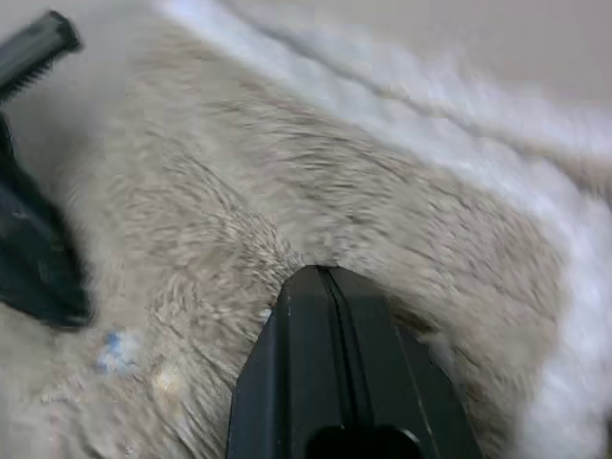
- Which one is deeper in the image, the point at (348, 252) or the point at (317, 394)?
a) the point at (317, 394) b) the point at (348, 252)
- b)
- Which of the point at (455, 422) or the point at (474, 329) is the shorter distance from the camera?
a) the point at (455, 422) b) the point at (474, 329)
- a)
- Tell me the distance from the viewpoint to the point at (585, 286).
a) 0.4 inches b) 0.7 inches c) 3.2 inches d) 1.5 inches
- c)
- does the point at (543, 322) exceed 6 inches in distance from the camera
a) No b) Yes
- a)
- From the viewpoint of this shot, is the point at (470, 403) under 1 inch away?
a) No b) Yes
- a)
